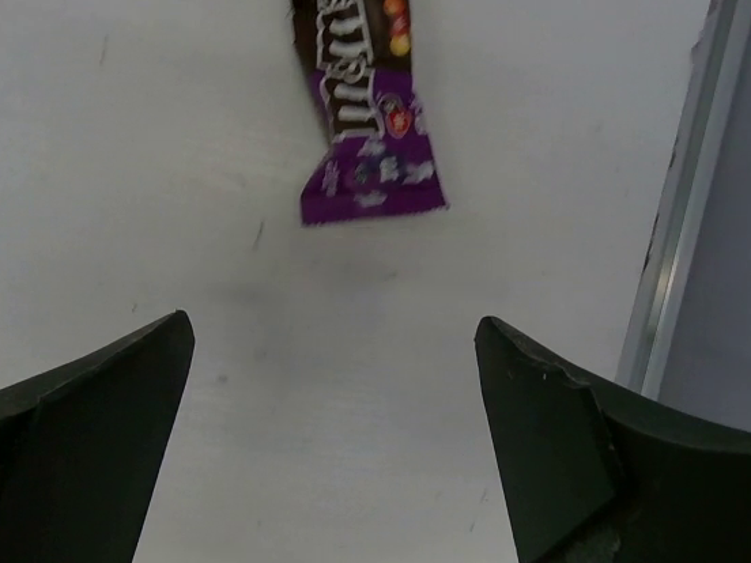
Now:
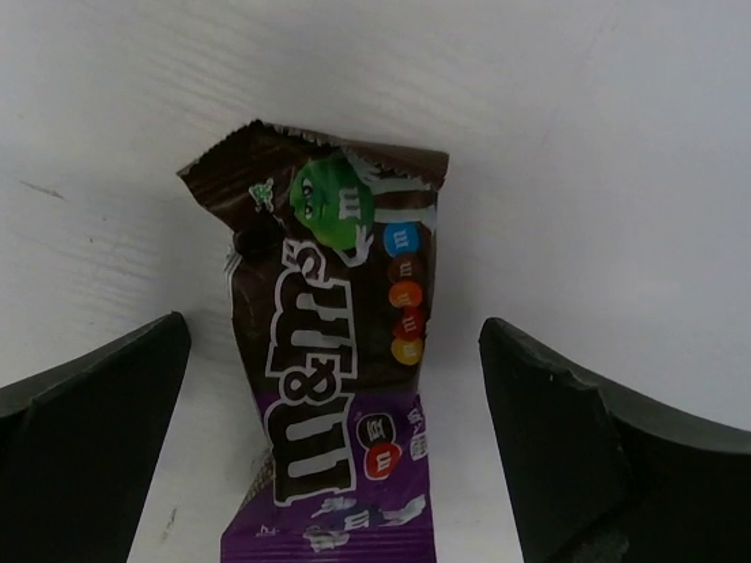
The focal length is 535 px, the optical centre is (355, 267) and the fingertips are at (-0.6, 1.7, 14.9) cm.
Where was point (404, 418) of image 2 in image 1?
[408, 98]
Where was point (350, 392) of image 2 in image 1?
[371, 68]
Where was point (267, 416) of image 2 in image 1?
[321, 85]
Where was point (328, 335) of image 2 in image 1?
[351, 43]
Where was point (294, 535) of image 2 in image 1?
[350, 191]
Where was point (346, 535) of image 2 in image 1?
[384, 194]
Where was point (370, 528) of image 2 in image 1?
[399, 182]
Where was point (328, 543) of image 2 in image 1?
[373, 201]
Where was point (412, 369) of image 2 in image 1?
[406, 57]
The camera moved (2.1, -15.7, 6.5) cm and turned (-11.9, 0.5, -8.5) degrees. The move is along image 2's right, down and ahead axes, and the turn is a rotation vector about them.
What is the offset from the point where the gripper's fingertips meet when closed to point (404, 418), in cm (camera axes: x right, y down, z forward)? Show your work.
In image 1: (408, 98)
Lens distortion: small
Without the rotation = (408, 98) rotated by (11.9, -0.5, 8.5) degrees = (443, -23)
Parallax in y = -23 - 418 = -441 px
Pixels from centre = -23 - 267 = -290 px
Depth = (focal length * move down - pixels from centre * move ahead) / parallax = (535 * (-15.7) - (-290) * 6.5) / (-441) = (-8399.5 - (-1885)) / (-441) = -6514.5 / (-441) = 14.8 cm
Right of the camera = (x - centre x) * depth / focal length = (404 - 355) * 14.8 / 535 = 1.4 cm
Down from the camera = (y - centre y) * depth / focal length = (418 - 267) * 14.8 / 535 = 4.2 cm
From the fingertips = (right, down, depth) - fingertips = (1.4, 4.2, 14.8) - (-0.6, 1.7, 14.9) = (2.0, 2.5, -0.1) cm
Would closing now pinch that exact spot? maybe
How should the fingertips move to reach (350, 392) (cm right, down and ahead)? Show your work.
In image 1: (371, 68)
Lens distortion: small
Without the rotation = (371, 68) rotated by (11.9, -0.5, 8.5) degrees = (409, -66)
Parallax in y = -66 - 392 = -458 px
Pixels from centre = -66 - 267 = -333 px
Depth = (focal length * move down - pixels from centre * move ahead) / parallax = (535 * (-15.7) - (-333) * 6.5) / (-458) = (-8399.5 - (-2164.5)) / (-458) = -6235 / (-458) = 13.6 cm
Right of the camera = (x - centre x) * depth / focal length = (350 - 355) * 13.6 / 535 = -0.1 cm
Down from the camera = (y - centre y) * depth / focal length = (392 - 267) * 13.6 / 535 = 3.2 cm
From the fingertips = (right, down, depth) - fingertips = (-0.1, 3.2, 13.6) - (-0.6, 1.7, 14.9) = (0.5, 1.5, -1.3) cm
Would closing now pinch that exact spot? yes
